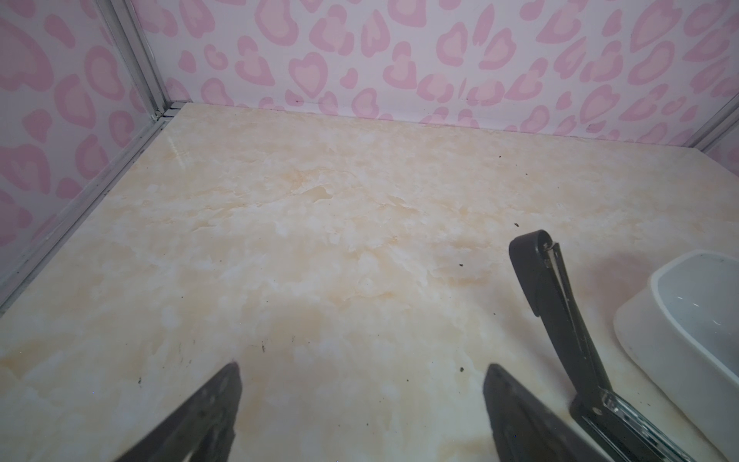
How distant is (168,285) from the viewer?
262mm

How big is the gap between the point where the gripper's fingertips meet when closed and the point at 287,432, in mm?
150

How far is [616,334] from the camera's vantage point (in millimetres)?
268

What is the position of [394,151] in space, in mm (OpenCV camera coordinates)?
(61, -129, 456)

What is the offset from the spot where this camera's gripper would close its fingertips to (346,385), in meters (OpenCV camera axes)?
(-0.010, 0.074, 0.127)

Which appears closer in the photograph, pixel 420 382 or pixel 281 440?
pixel 281 440

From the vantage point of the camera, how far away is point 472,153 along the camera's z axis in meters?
0.479

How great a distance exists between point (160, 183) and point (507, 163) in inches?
21.83

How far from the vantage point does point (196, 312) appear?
0.812ft

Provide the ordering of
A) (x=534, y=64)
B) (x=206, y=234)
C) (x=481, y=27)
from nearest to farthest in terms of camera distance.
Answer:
1. (x=206, y=234)
2. (x=481, y=27)
3. (x=534, y=64)

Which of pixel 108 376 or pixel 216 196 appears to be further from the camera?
pixel 216 196

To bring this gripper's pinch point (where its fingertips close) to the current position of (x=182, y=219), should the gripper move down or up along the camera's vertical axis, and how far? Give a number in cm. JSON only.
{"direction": "up", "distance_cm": 6.4}

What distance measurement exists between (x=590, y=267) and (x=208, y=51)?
68.3cm

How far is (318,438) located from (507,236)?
31.4 centimetres

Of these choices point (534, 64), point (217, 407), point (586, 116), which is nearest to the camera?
point (217, 407)

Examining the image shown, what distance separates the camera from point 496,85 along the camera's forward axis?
52.0 cm

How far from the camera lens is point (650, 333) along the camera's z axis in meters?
0.233

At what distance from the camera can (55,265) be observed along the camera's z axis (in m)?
0.263

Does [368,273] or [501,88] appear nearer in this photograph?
[368,273]

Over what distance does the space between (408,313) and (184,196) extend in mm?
314

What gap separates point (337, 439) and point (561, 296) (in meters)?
0.201

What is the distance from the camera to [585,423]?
0.711ft

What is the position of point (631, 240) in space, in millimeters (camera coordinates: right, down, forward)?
(394, 13, 373)

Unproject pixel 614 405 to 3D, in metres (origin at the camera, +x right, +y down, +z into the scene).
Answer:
(0.201, 0.130, 0.204)

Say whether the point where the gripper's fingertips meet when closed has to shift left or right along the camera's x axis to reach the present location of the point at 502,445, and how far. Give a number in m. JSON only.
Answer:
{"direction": "right", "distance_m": 0.046}

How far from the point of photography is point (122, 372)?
0.692 feet

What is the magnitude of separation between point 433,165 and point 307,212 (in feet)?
0.761
